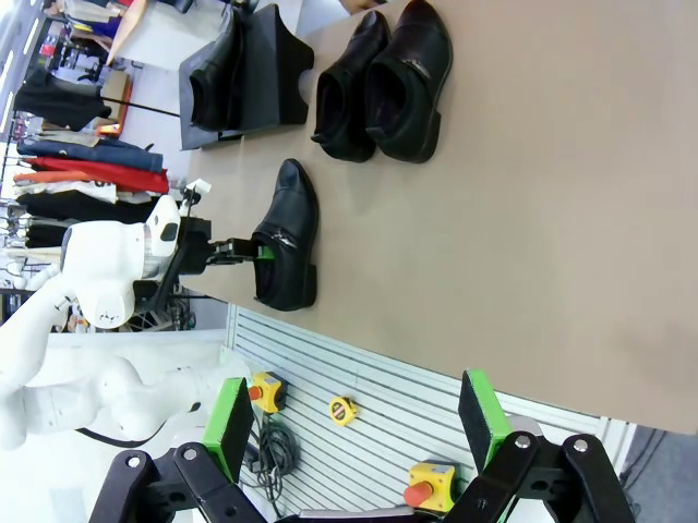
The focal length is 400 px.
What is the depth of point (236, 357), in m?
1.079
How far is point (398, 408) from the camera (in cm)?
72.3
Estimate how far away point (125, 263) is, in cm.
51.6
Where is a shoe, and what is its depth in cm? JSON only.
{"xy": [406, 76], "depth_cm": 46.5}
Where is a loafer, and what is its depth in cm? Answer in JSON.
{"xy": [285, 278], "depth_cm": 63.8}
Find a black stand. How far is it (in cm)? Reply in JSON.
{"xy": [275, 57], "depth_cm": 64.8}
